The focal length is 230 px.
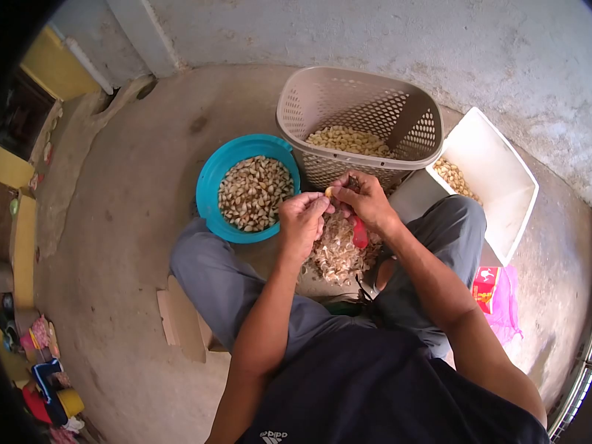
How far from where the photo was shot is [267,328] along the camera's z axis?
350 millimetres

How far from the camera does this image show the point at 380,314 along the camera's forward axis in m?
0.420

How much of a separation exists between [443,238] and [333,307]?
322mm

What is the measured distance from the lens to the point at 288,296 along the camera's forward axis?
0.382m

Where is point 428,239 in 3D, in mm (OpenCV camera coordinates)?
(282, 36, 425)

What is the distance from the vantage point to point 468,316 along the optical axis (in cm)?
27.7

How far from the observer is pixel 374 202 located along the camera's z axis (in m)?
0.358

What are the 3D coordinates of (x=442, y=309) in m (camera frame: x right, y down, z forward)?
(0.251, 0.152, 0.312)

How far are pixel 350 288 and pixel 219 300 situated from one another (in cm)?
58.5

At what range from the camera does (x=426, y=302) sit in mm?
343

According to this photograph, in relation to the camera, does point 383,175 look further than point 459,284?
Yes

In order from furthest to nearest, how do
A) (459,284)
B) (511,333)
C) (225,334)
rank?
(511,333) > (225,334) > (459,284)

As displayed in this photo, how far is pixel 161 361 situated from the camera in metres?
0.896

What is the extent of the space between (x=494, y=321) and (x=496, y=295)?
10.0 centimetres

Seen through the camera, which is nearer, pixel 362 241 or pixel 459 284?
pixel 459 284

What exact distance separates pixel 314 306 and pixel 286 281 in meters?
0.146

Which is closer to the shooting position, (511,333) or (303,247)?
(303,247)

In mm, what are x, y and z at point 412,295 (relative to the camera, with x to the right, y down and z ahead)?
(233, 148, 396)

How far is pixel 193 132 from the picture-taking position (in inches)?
41.21

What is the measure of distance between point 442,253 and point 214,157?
0.791 metres

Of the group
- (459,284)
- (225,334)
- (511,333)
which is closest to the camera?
(459,284)

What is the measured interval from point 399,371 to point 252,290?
0.963 feet

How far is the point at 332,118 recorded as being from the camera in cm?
81.2
